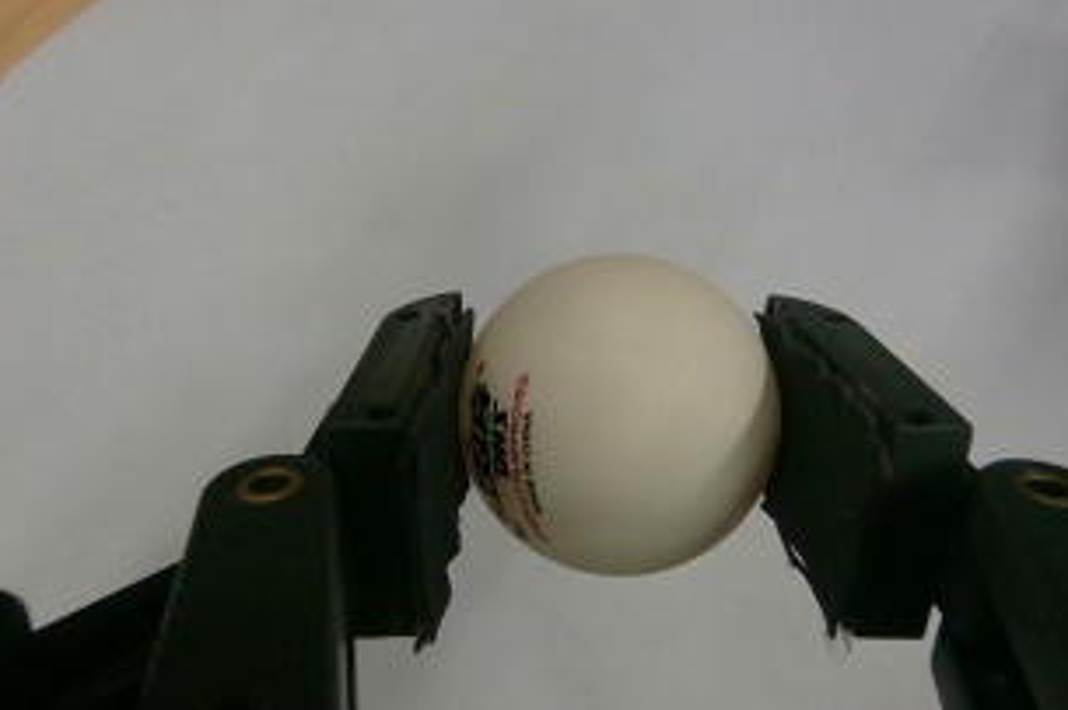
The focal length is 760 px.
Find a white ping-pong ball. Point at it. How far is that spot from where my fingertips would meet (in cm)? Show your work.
Where the fingertips would meet: pixel (607, 383), depth ≈ 11.4 cm
White ping-pong ball: pixel (618, 417), depth ≈ 7.2 cm
Ahead = object depth - fingertip depth = 7.2 - 11.4 = -4.2 cm
Right of the fingertips ≈ -0.2 cm
Down from the fingertips ≈ 0.1 cm
Straight-line distance = √(ahead² + right² + down²) = √((-4.2)² + (-0.2)² + 0.1²) = 4.2 cm
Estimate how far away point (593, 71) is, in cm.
29.2
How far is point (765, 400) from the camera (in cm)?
7.8
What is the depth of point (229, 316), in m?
0.252
